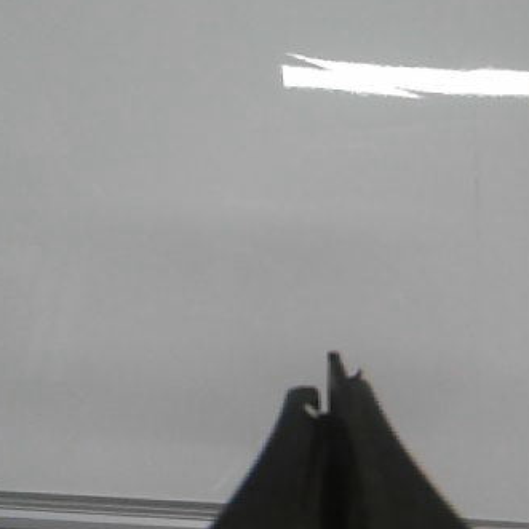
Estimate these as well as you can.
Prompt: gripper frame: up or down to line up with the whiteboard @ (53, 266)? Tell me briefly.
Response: Move down.

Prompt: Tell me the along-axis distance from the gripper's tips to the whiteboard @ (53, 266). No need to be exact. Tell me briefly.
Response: The whiteboard @ (53, 266) is 230 mm ahead.

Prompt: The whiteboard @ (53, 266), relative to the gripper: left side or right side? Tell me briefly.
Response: It's left for the whiteboard @ (53, 266).

